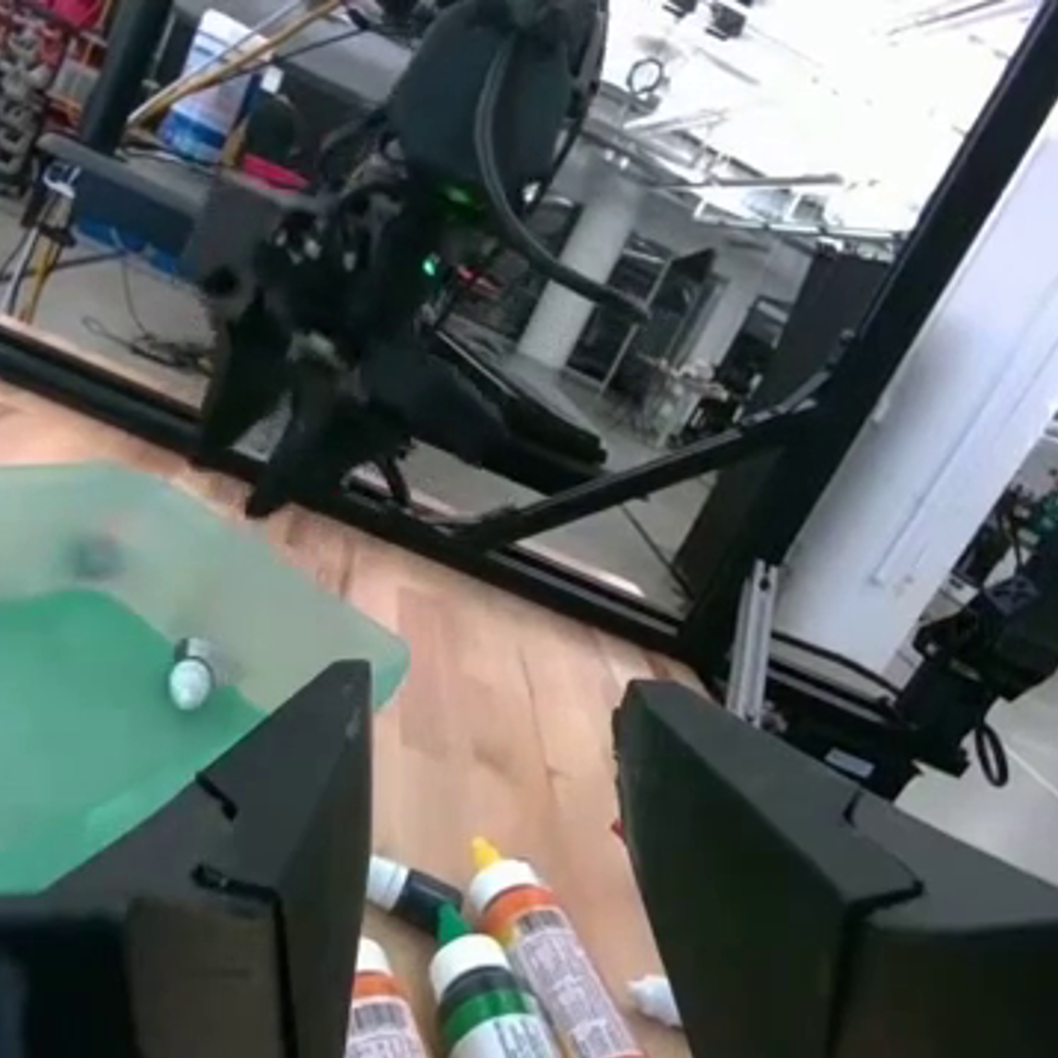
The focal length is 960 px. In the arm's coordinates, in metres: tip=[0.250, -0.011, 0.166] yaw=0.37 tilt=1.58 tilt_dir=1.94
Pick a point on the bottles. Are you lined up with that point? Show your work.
Bottles: at (486, 947)
Spot straight below the gripper: below the image
Gap right in the image ≈ 0.083 m
Gap up in the image ≈ 0.153 m
Image right, in the arm's axes = (cos(yaw), sin(yaw)) = (cos(0.37), sin(0.37)) = (0.932, 0.362)
Image up, in the arm's axes = (-sin(yaw), cos(yaw)) = (-0.362, 0.932)
Move = gap right * image right + gap up * image up = 0.083 * (0.932, 0.362) + 0.153 * (-0.362, 0.932) = (0.022, 0.173) m
Target = tip + move = (0.250, -0.011) + (0.022, 0.173) = (0.272, 0.162) m
Distance to move = sqrt(0.022^2 + 0.173^2) = 0.174 m
Lined up (within 0.02 m)? 0.174 >= 0.02, so no
